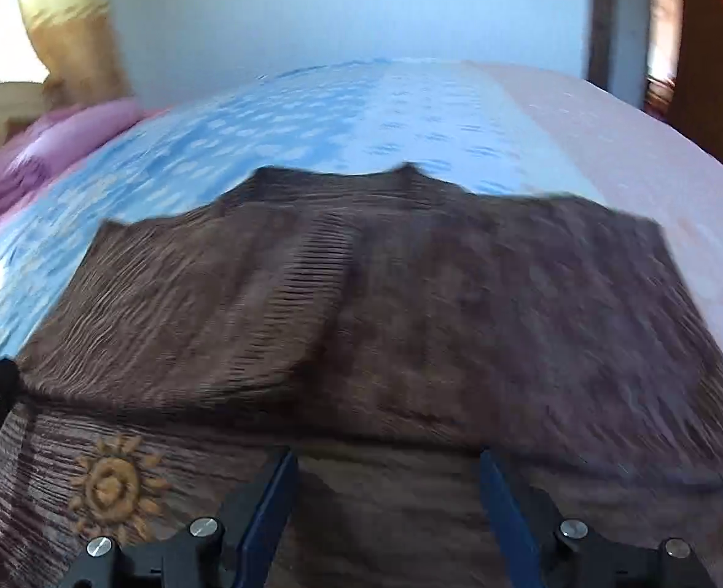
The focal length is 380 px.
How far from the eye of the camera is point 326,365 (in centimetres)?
13.9

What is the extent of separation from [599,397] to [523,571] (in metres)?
0.080

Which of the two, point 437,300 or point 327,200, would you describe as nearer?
point 437,300

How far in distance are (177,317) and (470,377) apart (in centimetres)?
14.5

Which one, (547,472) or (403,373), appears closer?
(547,472)

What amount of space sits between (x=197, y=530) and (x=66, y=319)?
9.10 inches

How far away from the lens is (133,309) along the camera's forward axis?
0.194m

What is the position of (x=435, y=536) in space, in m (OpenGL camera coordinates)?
(0.021, -0.068, -0.090)

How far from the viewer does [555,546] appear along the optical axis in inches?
2.25

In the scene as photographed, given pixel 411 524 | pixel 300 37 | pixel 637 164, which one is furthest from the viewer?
pixel 300 37

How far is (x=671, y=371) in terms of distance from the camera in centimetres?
11.4

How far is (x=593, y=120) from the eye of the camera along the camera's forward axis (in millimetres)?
428

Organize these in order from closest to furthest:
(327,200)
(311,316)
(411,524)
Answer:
(411,524) < (311,316) < (327,200)

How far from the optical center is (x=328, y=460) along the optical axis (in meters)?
0.113

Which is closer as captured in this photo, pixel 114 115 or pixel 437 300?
pixel 437 300

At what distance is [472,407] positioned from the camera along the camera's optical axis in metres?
0.120

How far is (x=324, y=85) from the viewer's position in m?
0.695

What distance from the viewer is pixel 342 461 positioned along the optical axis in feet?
0.367

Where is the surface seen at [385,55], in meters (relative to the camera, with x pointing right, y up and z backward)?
(0.105, 1.313, -1.760)

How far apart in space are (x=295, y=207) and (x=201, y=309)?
93 mm

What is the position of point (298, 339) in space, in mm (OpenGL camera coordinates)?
(-25, -18, -150)

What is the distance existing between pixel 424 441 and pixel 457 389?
24mm

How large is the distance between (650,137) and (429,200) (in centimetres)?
44.8
